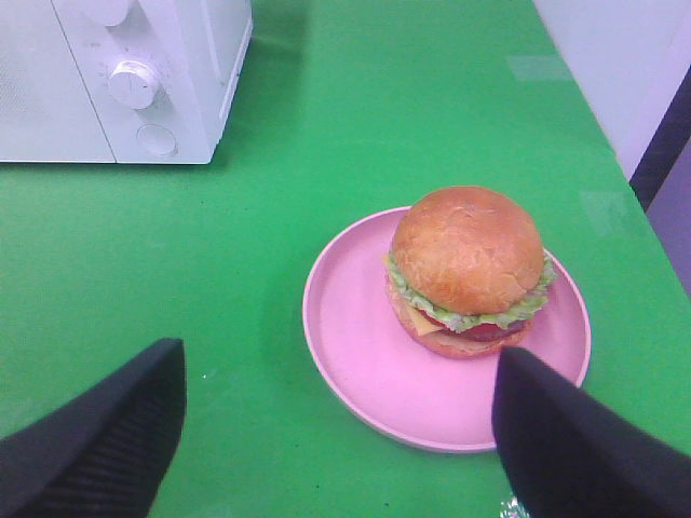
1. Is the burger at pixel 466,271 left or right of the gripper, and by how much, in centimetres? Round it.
8 cm right
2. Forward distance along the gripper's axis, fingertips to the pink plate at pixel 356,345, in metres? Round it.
about 0.23 m
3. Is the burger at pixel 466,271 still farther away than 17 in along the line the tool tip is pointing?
no
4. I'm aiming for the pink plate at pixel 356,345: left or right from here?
right
